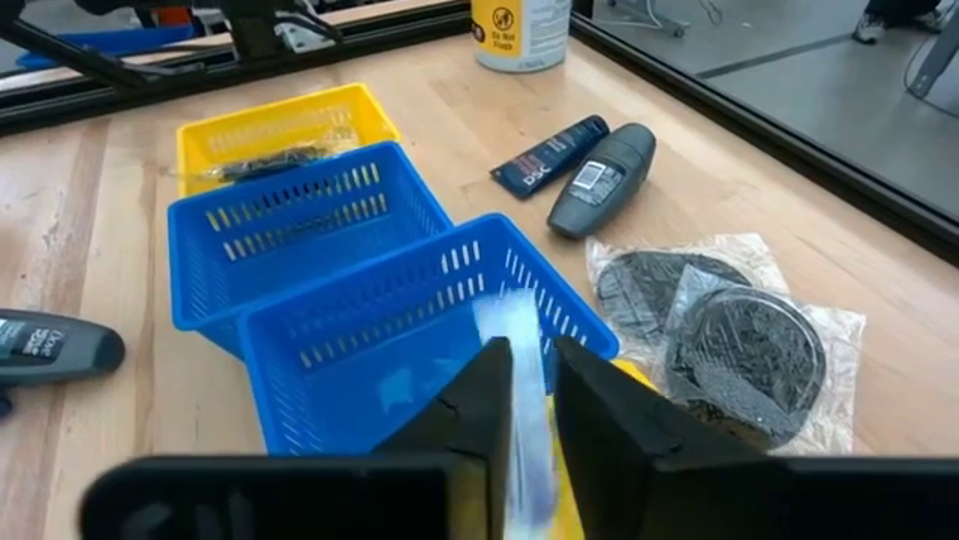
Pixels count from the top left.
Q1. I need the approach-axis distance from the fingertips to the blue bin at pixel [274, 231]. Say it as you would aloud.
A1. twenty-three centimetres

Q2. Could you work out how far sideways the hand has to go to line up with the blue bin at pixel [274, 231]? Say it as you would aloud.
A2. sixteen centimetres to the left

